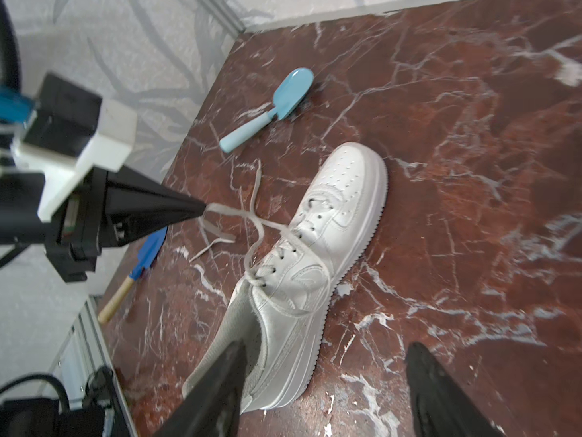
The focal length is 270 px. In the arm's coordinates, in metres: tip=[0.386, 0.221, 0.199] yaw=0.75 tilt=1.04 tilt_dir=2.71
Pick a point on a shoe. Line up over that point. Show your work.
Shoe: at (277, 310)
Where the gripper would land: (434, 345)
Gap right in the picture ≈ -0.106 m
Gap up in the picture ≈ 0.027 m
Picture right, in the arm's axes = (cos(yaw), sin(yaw)) = (cos(0.75), sin(0.75)) = (0.732, 0.682)
Picture up, in the arm's axes = (-sin(yaw), cos(yaw)) = (-0.682, 0.732)
Move = gap right × picture right + gap up × picture up = -0.106 × (0.732, 0.682) + 0.027 × (-0.682, 0.732) = (-0.096, -0.053) m
Goal = tip + move = (0.386, 0.221) + (-0.096, -0.053) = (0.290, 0.168) m
Distance to move = √((-0.096)² + (-0.053)²) = 0.110 m
Already lined up (within 0.02 m)? 0.110 ≥ 0.02, so no
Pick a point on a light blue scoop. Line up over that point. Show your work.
Light blue scoop: at (293, 89)
Where the gripper would land: (434, 345)
Gap right in the picture ≈ -0.158 m
Gap up in the picture ≈ 0.362 m
Picture right, in the arm's axes = (cos(yaw), sin(yaw)) = (cos(0.75), sin(0.75)) = (0.732, 0.682)
Picture up, in the arm's axes = (-sin(yaw), cos(yaw)) = (-0.682, 0.732)
Move = gap right × picture right + gap up × picture up = -0.158 × (0.732, 0.682) + 0.362 × (-0.682, 0.732) = (-0.363, 0.157) m
Goal = tip + move = (0.386, 0.221) + (-0.363, 0.157) = (0.023, 0.378) m
Distance to move = √((-0.363)² + 0.157²) = 0.395 m
Already lined up (within 0.02 m)? 0.395 ≥ 0.02, so no
